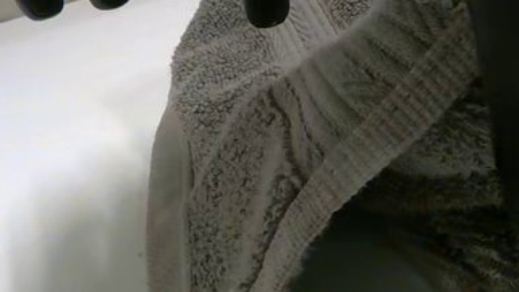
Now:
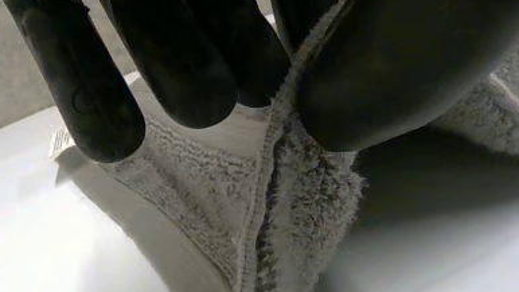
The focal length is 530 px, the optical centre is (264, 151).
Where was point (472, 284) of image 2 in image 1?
out of view
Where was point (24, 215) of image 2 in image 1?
out of view
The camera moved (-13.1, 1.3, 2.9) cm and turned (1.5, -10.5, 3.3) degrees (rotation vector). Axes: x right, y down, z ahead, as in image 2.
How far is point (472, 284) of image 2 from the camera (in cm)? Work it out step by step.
Same point in image 1: out of view, so can't triangulate
Estimated depth: about 16.6 cm
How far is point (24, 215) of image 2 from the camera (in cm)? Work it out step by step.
Same point in image 1: out of view, so can't triangulate
Estimated depth: about 34.6 cm
